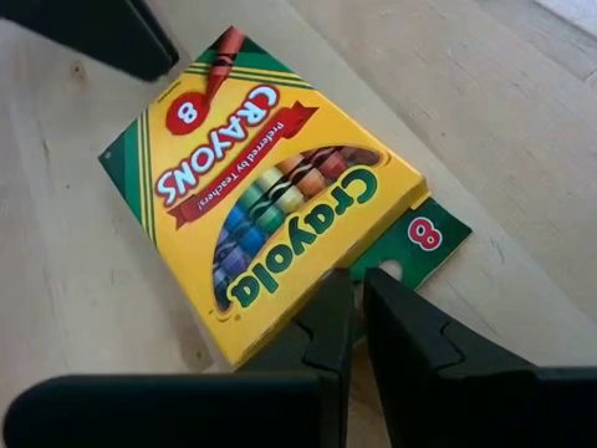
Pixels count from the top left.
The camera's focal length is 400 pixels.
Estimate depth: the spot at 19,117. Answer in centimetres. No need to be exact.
20 centimetres.
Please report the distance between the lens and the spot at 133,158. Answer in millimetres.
146 millimetres.
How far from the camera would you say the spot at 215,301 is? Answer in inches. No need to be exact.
5 inches.
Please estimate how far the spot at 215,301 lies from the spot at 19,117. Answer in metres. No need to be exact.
0.15 metres.
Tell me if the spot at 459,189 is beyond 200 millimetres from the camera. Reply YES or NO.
NO.
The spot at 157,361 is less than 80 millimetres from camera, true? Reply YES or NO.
NO.
